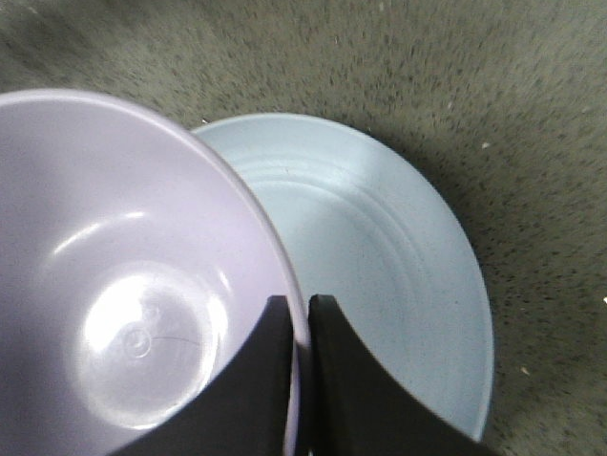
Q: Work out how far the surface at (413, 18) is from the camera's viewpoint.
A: 29.0 cm from the camera.
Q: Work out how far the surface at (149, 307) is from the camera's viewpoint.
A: 16.2 cm from the camera.
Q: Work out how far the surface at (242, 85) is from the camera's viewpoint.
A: 30.2 cm from the camera.
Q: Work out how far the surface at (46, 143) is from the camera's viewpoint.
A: 13.4 cm from the camera.
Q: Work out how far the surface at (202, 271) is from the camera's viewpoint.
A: 15.9 cm from the camera.
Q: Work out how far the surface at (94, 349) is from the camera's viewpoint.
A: 16.3 cm from the camera.
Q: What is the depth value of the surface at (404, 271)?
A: 23.2 cm or so.
